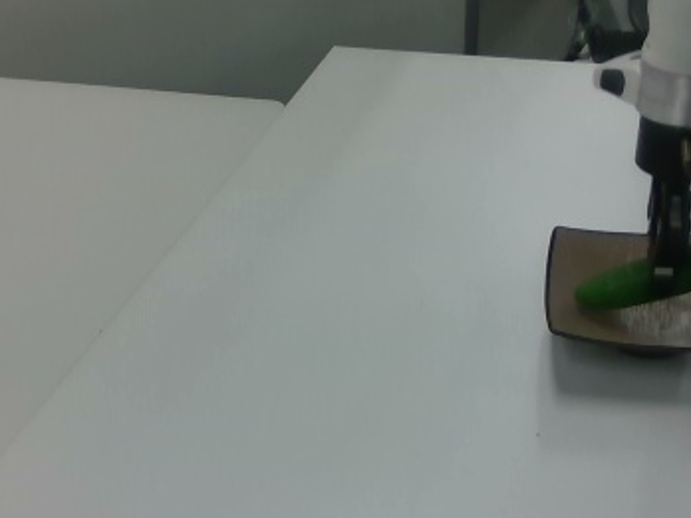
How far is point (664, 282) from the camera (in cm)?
117.0
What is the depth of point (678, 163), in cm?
109.1
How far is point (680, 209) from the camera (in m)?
1.104
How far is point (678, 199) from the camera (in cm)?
111.0
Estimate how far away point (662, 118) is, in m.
1.069
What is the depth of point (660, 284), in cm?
117.2
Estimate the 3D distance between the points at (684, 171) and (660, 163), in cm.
2.2
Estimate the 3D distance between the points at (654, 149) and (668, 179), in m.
0.030
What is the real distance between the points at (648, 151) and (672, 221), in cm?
6.7
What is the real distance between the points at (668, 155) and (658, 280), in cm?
13.3
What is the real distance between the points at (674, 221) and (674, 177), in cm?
4.0
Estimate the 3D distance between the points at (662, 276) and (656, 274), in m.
0.006
